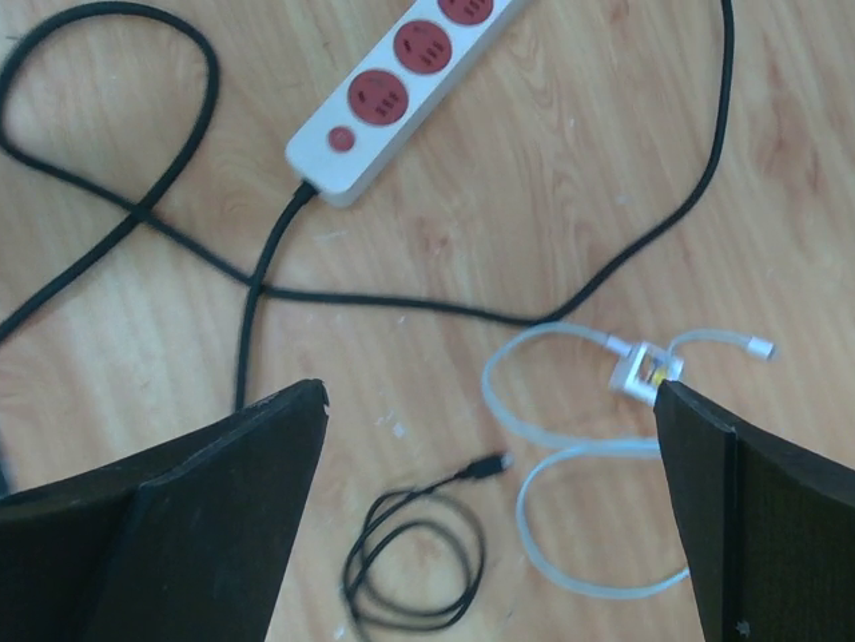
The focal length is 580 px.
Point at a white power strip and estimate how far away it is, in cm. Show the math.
Position in the image: (341, 147)
Edge pixels: (370, 51), (434, 106)
Apparent size = √((434 - 370)² + (106 - 51)²) = 84 px
Physical size ≈ 5.0 cm
Distance from the camera = focal length · physical size / apparent size = 580 · 5.0 / 84 = 34.5 cm
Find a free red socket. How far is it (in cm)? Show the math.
Position in the image: (377, 92)
Edge pixels: (348, 97), (408, 97)
Apparent size = 408 - 348 = 60 px
Physical size ≈ 3.6 cm
Distance from the camera = focal length · physical size / apparent size = 580 · 3.6 / 60 = 34.8 cm
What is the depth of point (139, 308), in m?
0.345
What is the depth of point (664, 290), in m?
0.408
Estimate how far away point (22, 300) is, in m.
0.334
